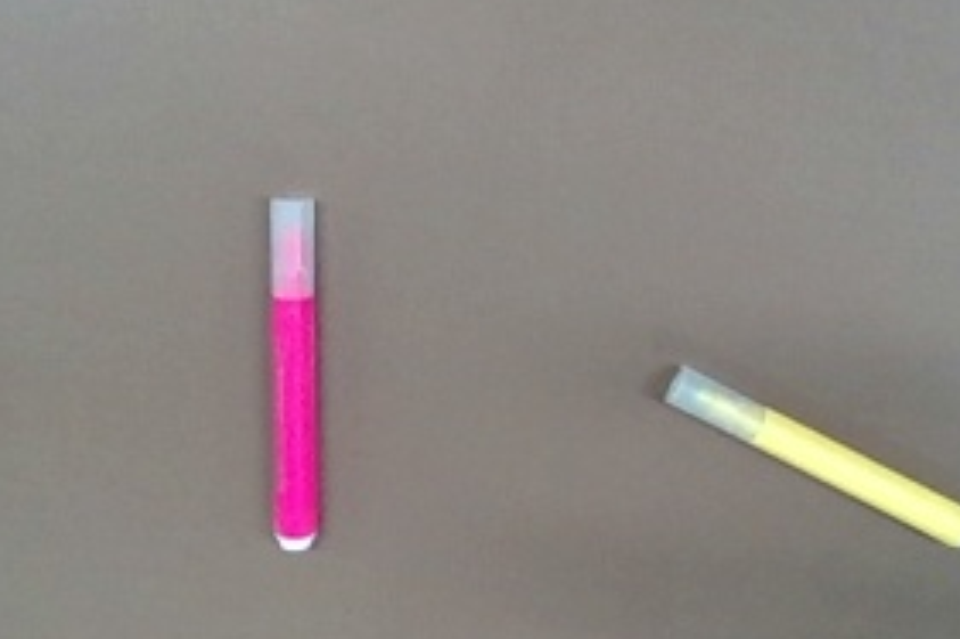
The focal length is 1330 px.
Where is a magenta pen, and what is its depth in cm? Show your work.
Pixel: (298, 374)
Opposite edges: (291, 199), (298, 548)
Apparent size = √((298 - 291)² + (548 - 199)²) = 349 px
Actual size ≈ 12.9 cm
Depth = focal length × actual size / apparent size = 1330 × 12.9 / 349 = 49.2 cm
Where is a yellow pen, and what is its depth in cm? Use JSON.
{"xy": [821, 459], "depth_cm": 49.1}
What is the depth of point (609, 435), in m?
0.50
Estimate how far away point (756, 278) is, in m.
0.48
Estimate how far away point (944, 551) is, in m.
0.51
